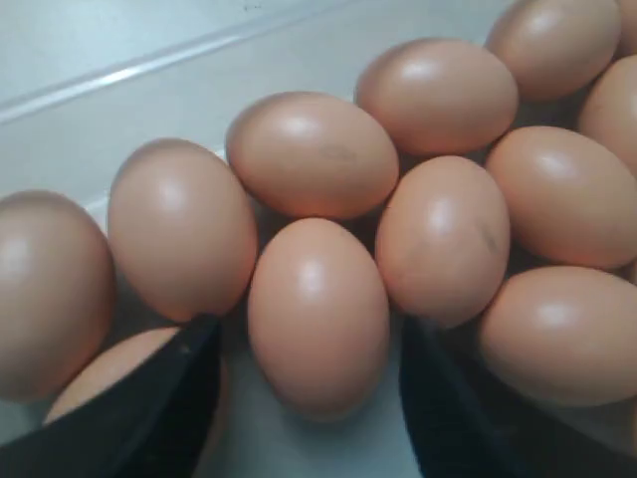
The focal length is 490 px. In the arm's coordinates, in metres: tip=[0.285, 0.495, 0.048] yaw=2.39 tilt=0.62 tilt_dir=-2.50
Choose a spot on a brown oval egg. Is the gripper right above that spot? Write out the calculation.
Brown oval egg: pixel (311, 154)
Where the gripper would land: (305, 347)
Offset right in the image ≈ 0.000 m
Offset up in the image ≈ 0.057 m
Image right, in the arm's axes = (cos(yaw), sin(yaw)) = (cos(2.39), sin(2.39)) = (-0.731, 0.683)
Image up, in the arm's axes = (-sin(yaw), cos(yaw)) = (-0.683, -0.731)
Move = offset right · image right + offset up · image up = 0.000 · (-0.731, 0.683) + 0.057 · (-0.683, -0.731) = (-0.039, -0.042) m
Goal = tip + move = (0.285, 0.495) + (-0.039, -0.042) = (0.246, 0.453) m
Length of the move = √((-0.039)² + (-0.042)²) = 0.057 m
Lined up (within 0.02 m)? 0.057 ≥ 0.02, so no
